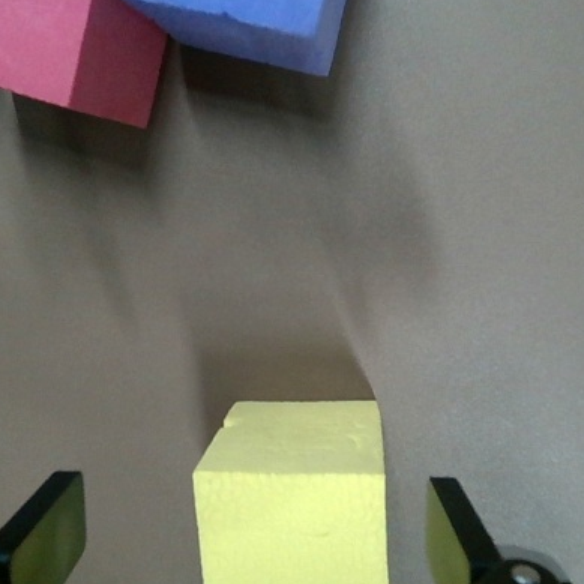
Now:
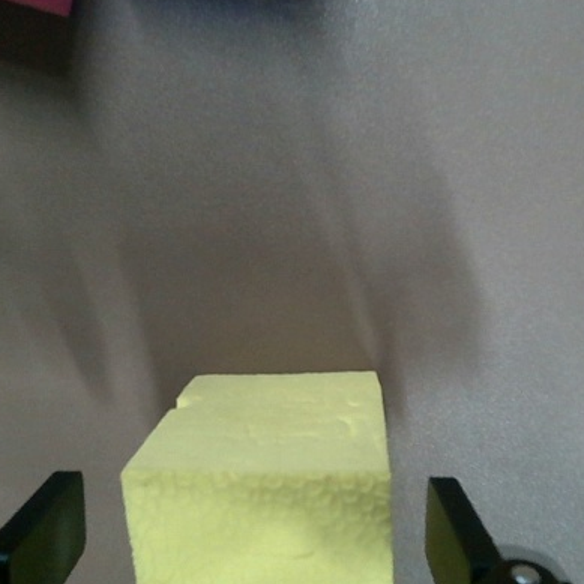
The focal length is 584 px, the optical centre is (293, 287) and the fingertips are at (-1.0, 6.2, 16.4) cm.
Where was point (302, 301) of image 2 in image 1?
[319, 345]
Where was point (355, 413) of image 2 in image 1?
[360, 433]
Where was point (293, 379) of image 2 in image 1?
[312, 405]
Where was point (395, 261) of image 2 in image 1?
[392, 316]
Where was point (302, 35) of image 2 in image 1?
[323, 146]
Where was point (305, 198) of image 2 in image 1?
[324, 267]
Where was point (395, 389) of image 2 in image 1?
[390, 415]
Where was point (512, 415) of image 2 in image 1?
[483, 436]
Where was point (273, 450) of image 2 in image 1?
[300, 459]
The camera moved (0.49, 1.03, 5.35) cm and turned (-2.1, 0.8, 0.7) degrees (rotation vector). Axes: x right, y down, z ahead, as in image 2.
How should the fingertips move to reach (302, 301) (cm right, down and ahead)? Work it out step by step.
In image 1: (319, 345)
Lens distortion: small
With the camera's turn undone = (319, 345) rotated by (2.1, -0.8, -0.7) degrees = (311, 323)
Parallax in y = 323 - 301 = 22 px
Pixels from centre = 323 - 287 = 36 px
Depth = (focal length * move down - pixels from centre * move ahead) / parallax = (584 * 1.03 - 36 * 5.35) / 22 = (601.52 - 192.6) / 22 = 408.92 / 22 = 18.6 cm
Right of the camera = (x - centre x) * depth / focal length = (302 - 293) * 18.6 / 584 = 0.3 cm
Down from the camera = (y - centre y) * depth / focal length = (301 - 287) * 18.6 / 584 = 0.4 cm
Offset = (right, down, depth) - fingertips = (0.3, 0.4, 18.6) - (-1.0, 6.2, 16.4) = (1.3, -5.8, 2.2) cm
If I closed now, would that point be between the fingertips? no
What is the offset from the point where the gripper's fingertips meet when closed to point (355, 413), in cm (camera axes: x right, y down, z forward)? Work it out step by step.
In image 1: (360, 433)
Lens distortion: small
With the camera's turn undone = (360, 433) rotated by (2.1, -0.8, -0.7) degrees = (353, 409)
Parallax in y = 409 - 413 = -4 px, too small to triangulate
Estimated depth ~ 14.7 cm
Right of the camera = (x - centre x) * depth / focal length = (355 - 293) * 14.7 / 584 = 1.6 cm
Down from the camera = (y - centre y) * depth / focal length = (413 - 287) * 14.7 / 584 = 3.2 cm
Offset = (right, down, depth) - fingertips = (1.6, 3.2, 14.7) - (-1.0, 6.2, 16.4) = (2.6, -3.0, -1.7) cm
If I closed now, would that point be between the fingertips? no
